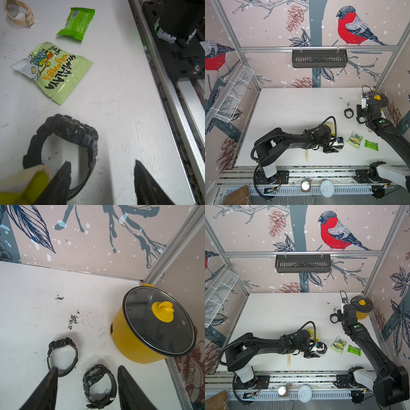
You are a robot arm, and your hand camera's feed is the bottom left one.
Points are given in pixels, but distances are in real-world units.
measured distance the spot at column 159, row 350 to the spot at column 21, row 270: 0.488 m
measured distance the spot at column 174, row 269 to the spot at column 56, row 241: 0.450 m
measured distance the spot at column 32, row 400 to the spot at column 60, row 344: 0.210 m
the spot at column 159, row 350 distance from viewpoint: 0.238 m
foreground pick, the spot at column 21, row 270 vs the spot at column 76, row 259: the spot at column 21, row 270
